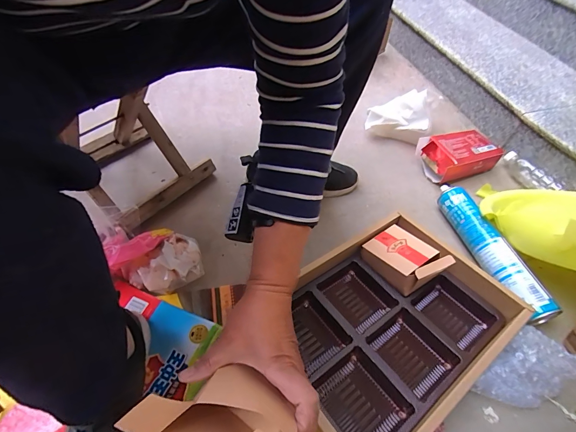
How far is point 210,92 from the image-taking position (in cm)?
100.6

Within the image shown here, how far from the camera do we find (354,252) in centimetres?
60.3

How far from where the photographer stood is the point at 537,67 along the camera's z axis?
0.960 metres

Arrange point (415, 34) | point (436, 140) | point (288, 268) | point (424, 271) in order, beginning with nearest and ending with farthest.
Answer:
point (288, 268), point (424, 271), point (436, 140), point (415, 34)

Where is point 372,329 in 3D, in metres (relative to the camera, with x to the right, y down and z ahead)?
(0.136, 0.182, 0.520)

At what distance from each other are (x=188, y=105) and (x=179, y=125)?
0.309 ft

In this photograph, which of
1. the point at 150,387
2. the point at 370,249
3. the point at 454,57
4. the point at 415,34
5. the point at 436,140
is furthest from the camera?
the point at 415,34

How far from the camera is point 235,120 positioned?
0.926 metres

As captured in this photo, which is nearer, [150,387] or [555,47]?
[150,387]

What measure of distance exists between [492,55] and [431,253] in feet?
2.641

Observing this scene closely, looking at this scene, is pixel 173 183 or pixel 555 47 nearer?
pixel 173 183

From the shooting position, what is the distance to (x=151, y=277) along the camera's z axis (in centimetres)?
55.2

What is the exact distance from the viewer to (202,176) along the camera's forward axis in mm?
745

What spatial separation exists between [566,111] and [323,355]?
0.878 meters

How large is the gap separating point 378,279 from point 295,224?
0.302 meters

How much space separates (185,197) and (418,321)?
1.804ft

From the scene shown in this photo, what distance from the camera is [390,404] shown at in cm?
46.2

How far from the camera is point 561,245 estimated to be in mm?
533

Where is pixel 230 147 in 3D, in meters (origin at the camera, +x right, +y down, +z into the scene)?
(-0.154, -0.183, 0.857)

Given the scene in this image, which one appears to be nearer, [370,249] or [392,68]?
[370,249]

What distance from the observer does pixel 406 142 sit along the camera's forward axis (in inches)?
33.84

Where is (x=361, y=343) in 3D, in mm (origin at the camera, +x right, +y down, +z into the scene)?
(112, 194, 493)

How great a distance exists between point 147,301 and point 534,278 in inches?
26.87
